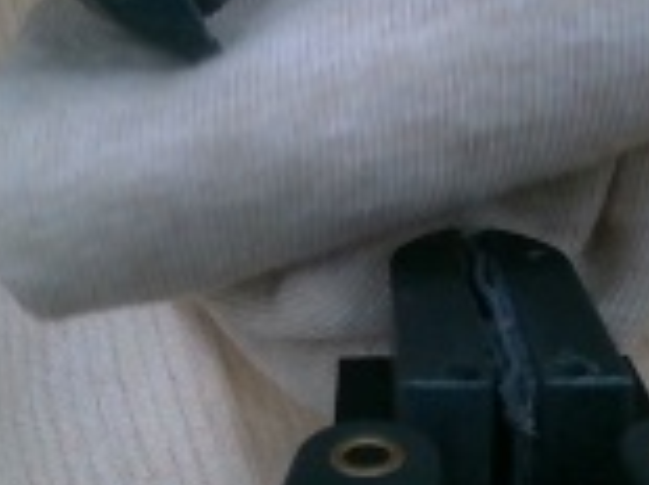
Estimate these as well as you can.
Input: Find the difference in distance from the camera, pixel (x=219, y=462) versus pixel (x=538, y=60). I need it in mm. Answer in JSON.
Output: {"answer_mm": 39}
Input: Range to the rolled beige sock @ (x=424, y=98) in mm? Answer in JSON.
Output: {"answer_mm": 76}
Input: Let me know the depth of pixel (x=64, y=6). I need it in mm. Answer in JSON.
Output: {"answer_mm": 93}
